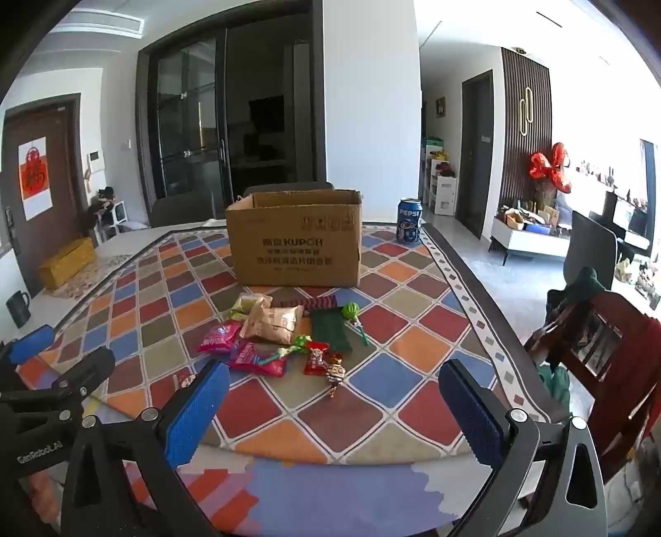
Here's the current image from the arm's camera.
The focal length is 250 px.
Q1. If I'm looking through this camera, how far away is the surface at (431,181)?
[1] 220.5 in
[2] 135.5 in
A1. 2

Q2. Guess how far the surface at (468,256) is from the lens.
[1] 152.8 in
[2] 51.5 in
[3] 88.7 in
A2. 3

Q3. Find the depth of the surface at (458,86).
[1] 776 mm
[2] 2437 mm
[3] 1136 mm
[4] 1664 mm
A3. 2

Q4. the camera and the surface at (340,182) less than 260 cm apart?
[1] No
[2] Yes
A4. 2

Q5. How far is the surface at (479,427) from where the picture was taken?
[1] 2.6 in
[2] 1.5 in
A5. 1

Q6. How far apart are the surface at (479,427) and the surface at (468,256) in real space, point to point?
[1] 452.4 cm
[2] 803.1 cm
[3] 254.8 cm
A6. 3

